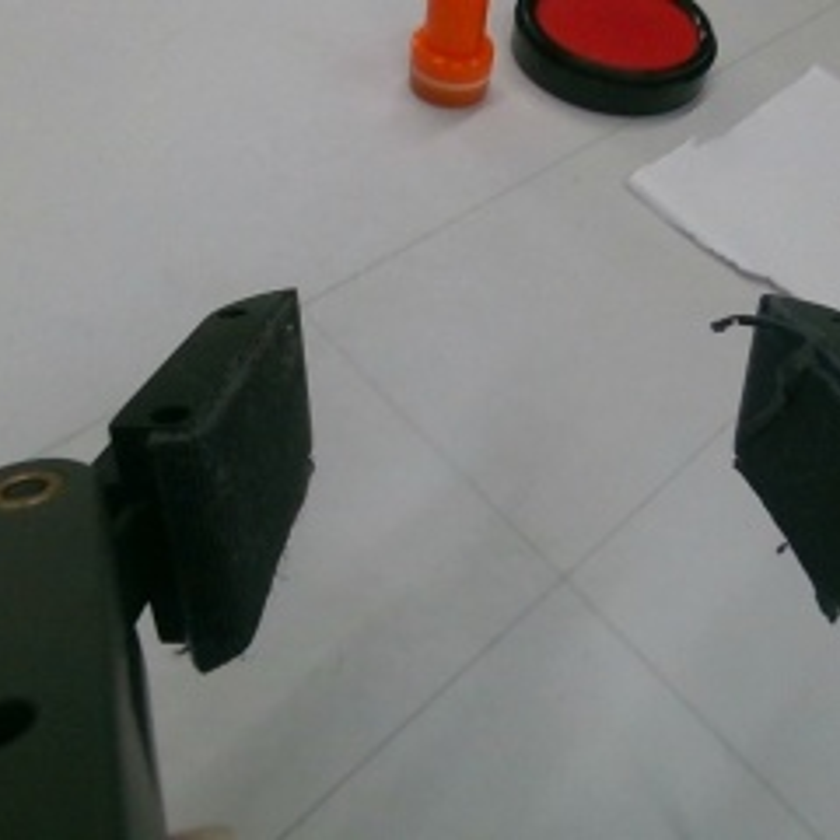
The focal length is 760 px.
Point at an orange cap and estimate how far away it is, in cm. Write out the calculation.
Location: (453, 50)
Endpoints: (411, 54), (491, 54)
Span in pixels = 491 - 411 = 80 px
Physical span ≈ 2.5 cm
Depth = focal length · physical span / span in pixels = 760 · 2.5 / 80 = 23.8 cm
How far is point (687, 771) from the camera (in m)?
0.140
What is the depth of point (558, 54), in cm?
23.9
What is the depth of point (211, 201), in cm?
20.3
